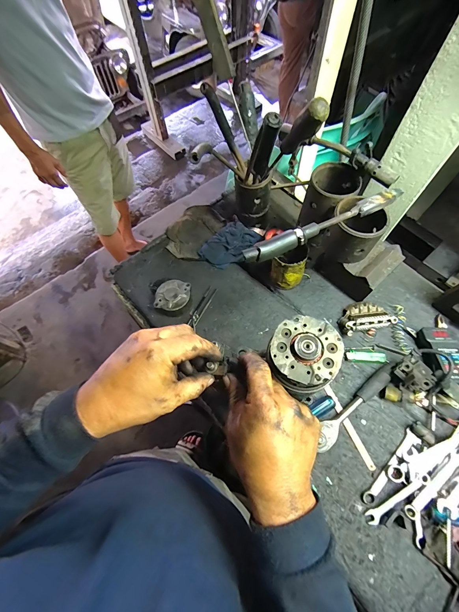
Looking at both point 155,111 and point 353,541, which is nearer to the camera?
point 353,541

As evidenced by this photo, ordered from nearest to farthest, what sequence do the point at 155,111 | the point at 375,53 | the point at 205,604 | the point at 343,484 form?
the point at 205,604 < the point at 343,484 < the point at 375,53 < the point at 155,111

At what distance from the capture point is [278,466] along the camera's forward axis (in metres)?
0.233

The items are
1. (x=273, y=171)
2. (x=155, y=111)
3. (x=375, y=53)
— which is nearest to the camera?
(x=273, y=171)

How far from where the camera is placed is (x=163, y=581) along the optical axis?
21.3cm

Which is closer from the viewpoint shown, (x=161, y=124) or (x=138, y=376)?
(x=138, y=376)

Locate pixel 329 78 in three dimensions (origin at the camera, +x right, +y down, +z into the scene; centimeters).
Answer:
(18.2, -41.5, 48.7)

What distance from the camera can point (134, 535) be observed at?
236 millimetres

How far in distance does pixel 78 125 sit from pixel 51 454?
1094 mm

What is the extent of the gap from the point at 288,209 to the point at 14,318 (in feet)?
5.359

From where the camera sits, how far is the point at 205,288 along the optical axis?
66.2 cm

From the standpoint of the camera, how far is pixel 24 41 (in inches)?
27.71

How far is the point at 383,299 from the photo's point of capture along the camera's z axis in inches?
24.77

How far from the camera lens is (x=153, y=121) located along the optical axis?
2.307 metres

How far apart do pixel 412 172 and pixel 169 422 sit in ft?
4.226

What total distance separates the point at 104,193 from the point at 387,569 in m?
1.398

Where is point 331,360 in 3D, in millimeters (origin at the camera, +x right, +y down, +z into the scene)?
(100, 54, 265)

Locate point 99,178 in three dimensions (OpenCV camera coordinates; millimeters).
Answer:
(-534, -525, 1102)

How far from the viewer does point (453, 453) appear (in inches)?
18.85

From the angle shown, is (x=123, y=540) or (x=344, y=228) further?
(x=344, y=228)

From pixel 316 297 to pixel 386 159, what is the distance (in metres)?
0.389

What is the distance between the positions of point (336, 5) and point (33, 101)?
0.860 m

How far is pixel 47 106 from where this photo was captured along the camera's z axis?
831 mm
